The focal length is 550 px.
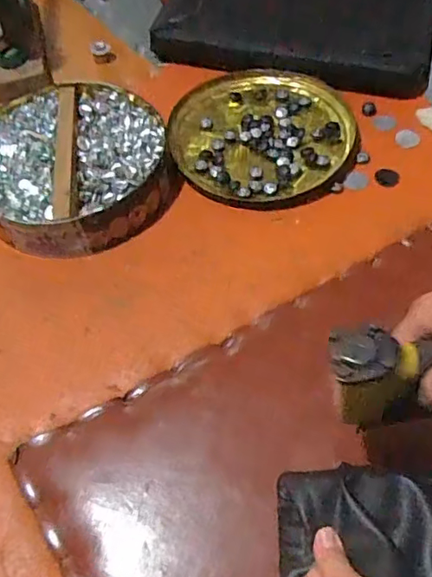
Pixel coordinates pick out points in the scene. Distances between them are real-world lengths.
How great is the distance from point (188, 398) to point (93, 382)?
0.108 m

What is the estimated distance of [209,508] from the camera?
0.515 meters

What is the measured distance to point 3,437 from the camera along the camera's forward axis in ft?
1.863

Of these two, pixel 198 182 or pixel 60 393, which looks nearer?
pixel 60 393

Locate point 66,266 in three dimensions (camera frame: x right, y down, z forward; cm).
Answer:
(-18.4, -2.7, 67.8)

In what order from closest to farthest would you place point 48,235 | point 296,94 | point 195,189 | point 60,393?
point 60,393 < point 48,235 < point 195,189 < point 296,94

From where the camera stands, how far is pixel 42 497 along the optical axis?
1.749 feet

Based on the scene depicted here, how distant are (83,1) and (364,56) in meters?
0.505

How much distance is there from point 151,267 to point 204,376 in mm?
156

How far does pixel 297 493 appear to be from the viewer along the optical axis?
460mm

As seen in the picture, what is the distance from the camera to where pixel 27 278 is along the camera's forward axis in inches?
26.41

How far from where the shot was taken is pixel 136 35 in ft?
3.261

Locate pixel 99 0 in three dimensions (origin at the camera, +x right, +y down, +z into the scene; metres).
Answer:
(-0.203, -0.501, 0.981)

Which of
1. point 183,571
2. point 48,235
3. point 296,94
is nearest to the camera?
point 183,571

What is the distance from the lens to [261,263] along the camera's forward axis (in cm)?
68.5

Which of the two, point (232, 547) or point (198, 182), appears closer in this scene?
point (232, 547)

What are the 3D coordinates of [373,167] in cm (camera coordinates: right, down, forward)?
(21.5, -16.4, 74.7)

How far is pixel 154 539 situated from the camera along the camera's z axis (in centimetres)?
50.3

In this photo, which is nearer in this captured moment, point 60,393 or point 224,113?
point 60,393

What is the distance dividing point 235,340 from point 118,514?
219 millimetres

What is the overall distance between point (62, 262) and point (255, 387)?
0.943ft

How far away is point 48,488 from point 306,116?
59.5 centimetres

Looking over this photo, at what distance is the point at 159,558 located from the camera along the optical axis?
496 millimetres
